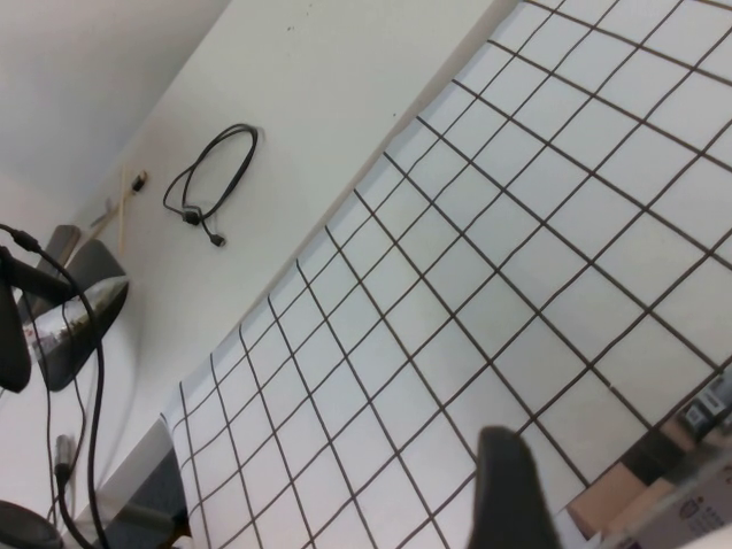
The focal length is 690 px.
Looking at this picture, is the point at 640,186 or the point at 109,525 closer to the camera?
the point at 640,186

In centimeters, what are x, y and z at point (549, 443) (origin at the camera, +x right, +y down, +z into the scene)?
(9.4, 8.6, 35.5)

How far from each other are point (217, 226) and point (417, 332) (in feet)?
1.22

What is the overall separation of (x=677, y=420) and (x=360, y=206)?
32.8 centimetres

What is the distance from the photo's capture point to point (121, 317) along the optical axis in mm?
828

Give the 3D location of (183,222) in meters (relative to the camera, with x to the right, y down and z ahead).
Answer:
(-0.217, -0.062, 0.831)

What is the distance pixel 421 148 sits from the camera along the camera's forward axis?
1.825 ft

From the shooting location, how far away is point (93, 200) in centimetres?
111.9

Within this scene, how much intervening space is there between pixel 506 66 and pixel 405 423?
28.0 centimetres

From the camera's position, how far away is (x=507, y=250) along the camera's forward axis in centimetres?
43.9

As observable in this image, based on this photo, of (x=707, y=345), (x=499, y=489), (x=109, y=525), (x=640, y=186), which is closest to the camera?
(x=499, y=489)

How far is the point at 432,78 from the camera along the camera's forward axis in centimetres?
59.7

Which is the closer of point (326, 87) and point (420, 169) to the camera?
point (420, 169)

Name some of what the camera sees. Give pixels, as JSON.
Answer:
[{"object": "looped black cable", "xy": [210, 183]}]

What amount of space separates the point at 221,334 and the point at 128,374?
0.16 metres

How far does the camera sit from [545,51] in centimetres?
50.5

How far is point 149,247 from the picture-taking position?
0.87 meters

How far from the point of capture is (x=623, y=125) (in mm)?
421
